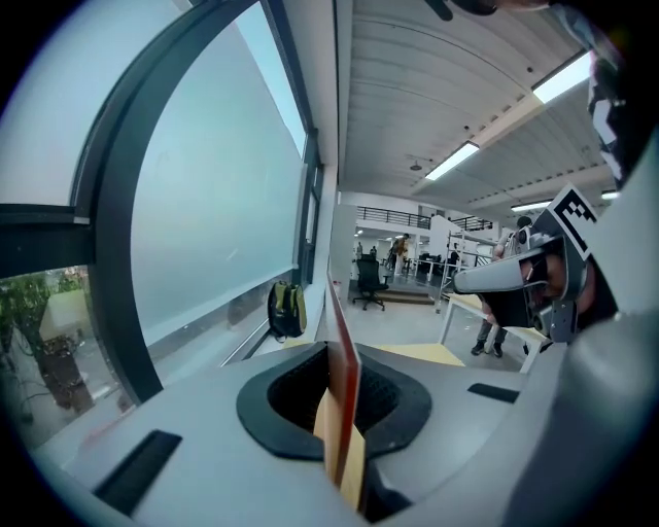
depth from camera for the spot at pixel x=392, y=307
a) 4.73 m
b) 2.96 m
b
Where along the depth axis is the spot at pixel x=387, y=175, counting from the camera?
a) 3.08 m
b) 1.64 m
a
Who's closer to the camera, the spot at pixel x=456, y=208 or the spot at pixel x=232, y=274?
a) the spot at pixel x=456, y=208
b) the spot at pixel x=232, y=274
b
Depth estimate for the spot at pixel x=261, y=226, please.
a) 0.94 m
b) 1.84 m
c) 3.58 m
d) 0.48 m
a
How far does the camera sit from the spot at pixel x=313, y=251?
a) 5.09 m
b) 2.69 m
b
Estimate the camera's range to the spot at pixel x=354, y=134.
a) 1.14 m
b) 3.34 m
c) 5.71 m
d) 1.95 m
d
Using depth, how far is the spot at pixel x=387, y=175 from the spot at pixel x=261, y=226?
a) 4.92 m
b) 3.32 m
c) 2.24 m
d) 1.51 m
b
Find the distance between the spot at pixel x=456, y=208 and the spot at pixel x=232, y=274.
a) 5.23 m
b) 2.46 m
a
